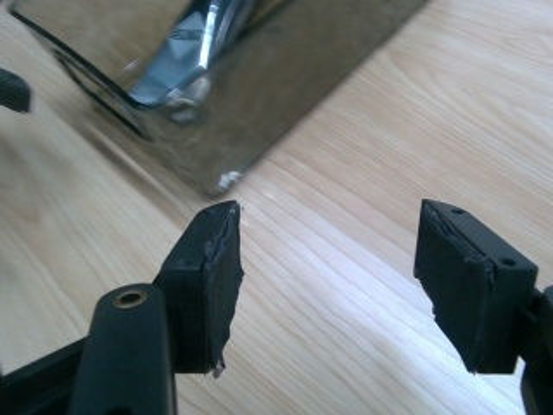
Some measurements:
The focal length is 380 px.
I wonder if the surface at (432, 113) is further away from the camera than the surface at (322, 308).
yes
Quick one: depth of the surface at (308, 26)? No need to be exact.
198 millimeters
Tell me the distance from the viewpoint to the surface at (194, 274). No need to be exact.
71 millimeters
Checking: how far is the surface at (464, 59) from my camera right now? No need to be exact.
234 millimeters
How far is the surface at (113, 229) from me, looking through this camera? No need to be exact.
227 millimeters
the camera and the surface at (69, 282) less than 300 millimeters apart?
yes
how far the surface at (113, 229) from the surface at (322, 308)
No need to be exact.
133 millimeters
